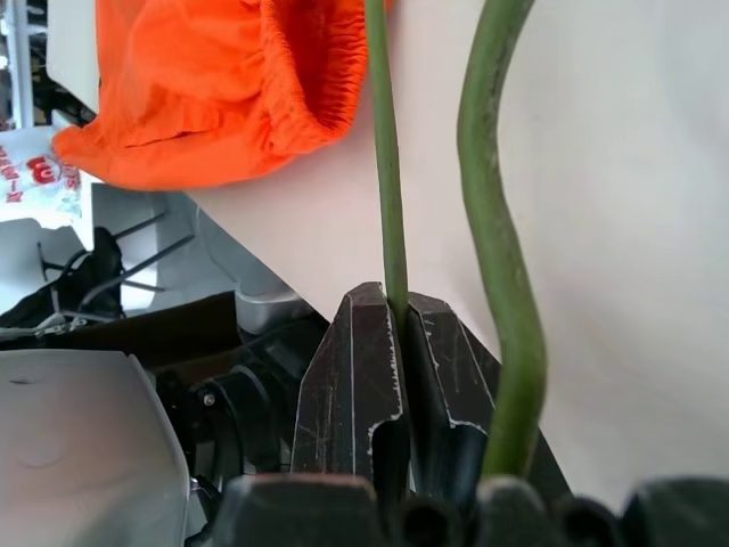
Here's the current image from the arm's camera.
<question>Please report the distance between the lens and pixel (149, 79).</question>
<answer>239 millimeters</answer>
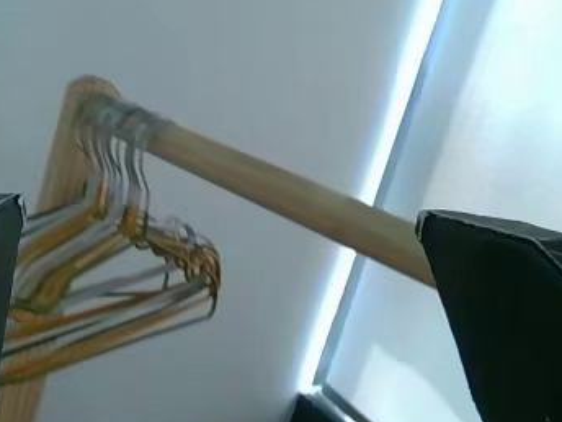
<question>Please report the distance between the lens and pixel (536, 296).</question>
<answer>81 millimeters</answer>
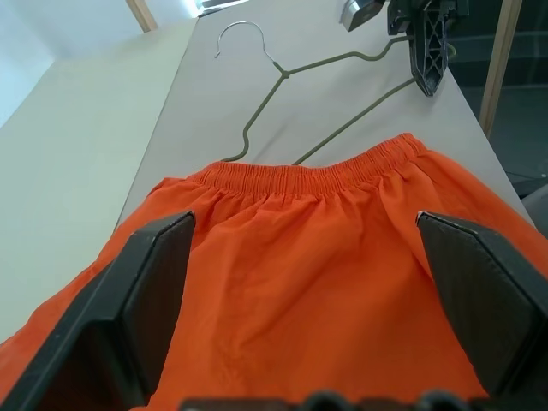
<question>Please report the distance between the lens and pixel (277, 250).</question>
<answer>258 millimeters</answer>
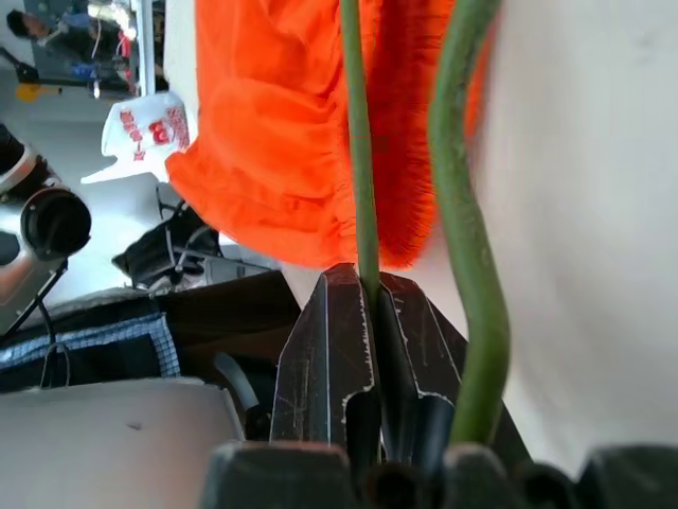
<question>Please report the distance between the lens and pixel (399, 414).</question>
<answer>62 millimeters</answer>
